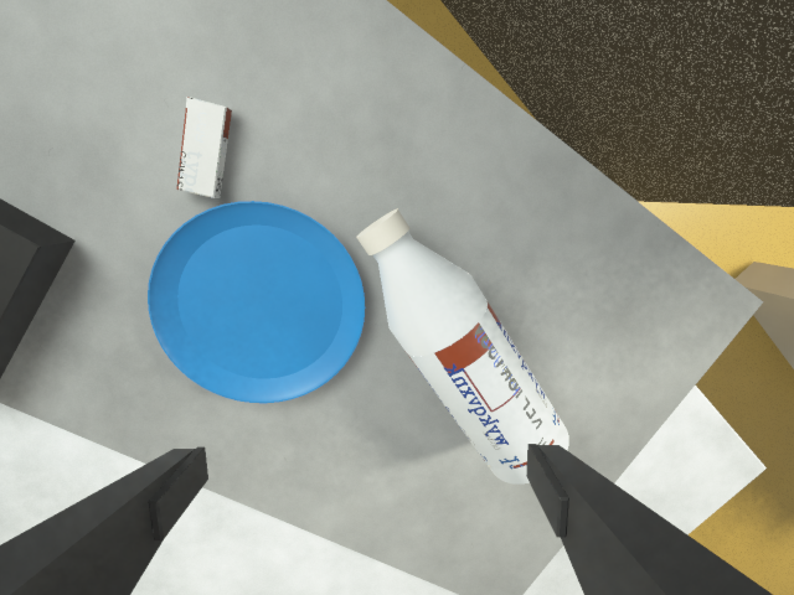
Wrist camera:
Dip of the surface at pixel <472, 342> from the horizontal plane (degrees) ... 13
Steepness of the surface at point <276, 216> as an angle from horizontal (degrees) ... 26
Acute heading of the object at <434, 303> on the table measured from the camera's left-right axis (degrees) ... 56
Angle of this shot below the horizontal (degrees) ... 74
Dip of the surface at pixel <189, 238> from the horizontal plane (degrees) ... 26
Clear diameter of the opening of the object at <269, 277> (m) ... 0.136
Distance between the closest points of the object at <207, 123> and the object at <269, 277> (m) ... 0.005
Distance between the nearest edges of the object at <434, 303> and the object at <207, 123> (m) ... 0.089
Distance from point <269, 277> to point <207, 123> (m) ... 0.098
